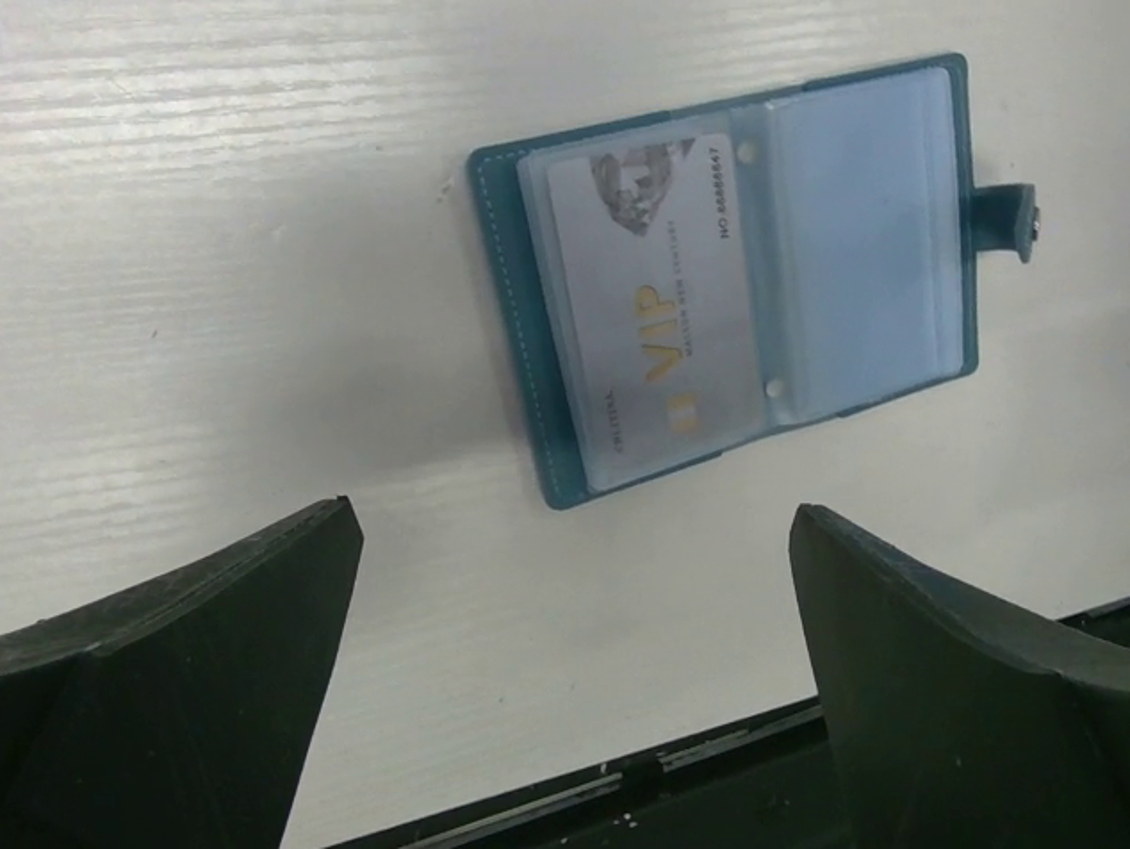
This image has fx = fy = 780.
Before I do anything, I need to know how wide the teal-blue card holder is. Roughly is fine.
Around 10 cm, I'd say.
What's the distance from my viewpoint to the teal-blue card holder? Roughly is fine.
About 23 cm.
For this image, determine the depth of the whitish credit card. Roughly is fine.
I'd estimate 21 cm.
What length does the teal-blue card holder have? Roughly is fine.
It measures roughly 16 cm.
